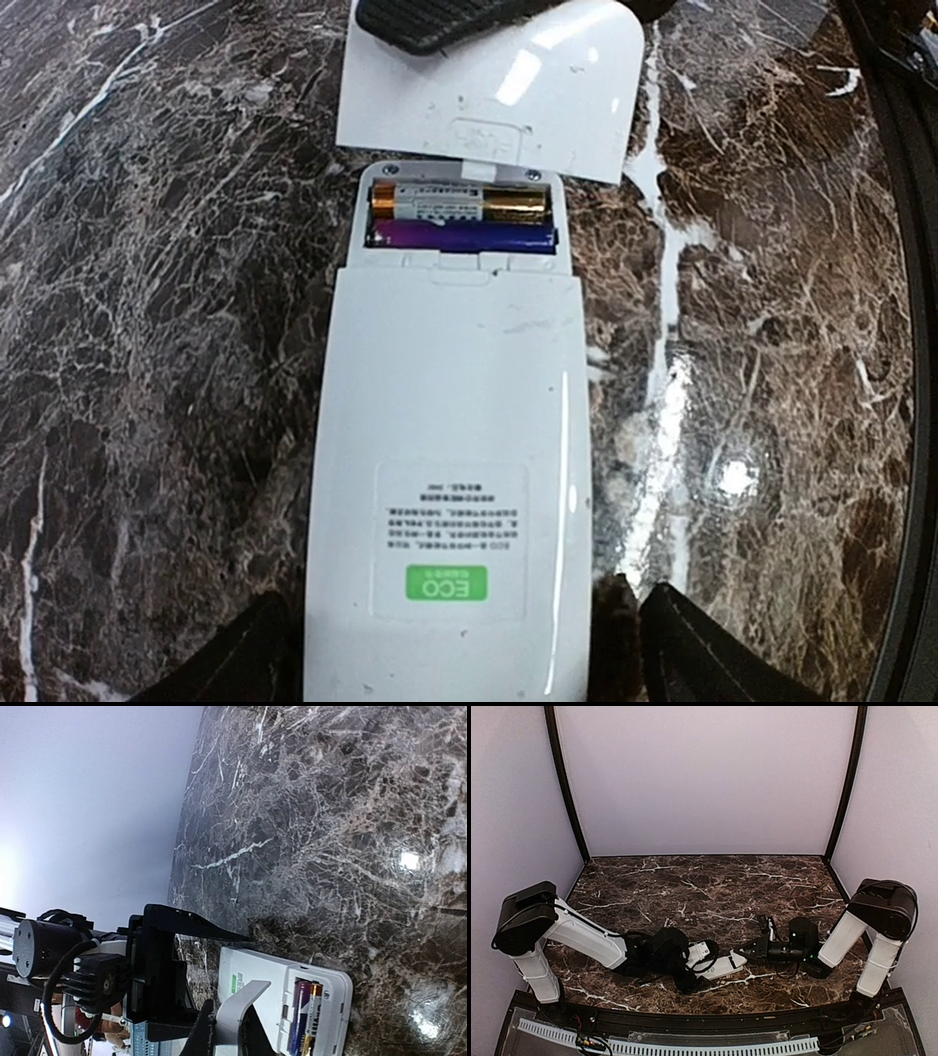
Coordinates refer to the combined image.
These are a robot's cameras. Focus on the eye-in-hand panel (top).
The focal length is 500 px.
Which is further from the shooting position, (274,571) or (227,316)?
(227,316)

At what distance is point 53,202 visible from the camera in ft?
0.449

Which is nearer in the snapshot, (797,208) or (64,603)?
(64,603)

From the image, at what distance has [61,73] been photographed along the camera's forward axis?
16.6 centimetres

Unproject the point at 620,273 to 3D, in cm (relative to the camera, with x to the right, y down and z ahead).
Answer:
(4.4, -2.1, 12.8)

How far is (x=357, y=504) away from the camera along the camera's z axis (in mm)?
90

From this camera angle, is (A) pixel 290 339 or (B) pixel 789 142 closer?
(A) pixel 290 339

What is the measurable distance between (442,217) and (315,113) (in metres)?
0.070

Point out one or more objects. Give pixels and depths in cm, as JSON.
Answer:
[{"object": "remote control", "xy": [446, 482], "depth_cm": 9.2}, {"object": "white battery cover", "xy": [491, 90], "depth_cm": 8.1}]

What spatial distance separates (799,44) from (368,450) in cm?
27.3

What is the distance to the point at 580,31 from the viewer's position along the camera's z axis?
7.6 cm

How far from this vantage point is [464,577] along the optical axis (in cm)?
8.6

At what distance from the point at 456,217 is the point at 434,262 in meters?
0.015

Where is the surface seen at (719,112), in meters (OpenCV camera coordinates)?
(0.097, -0.089, 0.154)

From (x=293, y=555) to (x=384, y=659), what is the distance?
0.034 m

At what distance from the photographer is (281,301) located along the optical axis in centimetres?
12.4

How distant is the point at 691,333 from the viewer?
123mm

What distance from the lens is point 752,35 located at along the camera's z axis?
0.580 ft
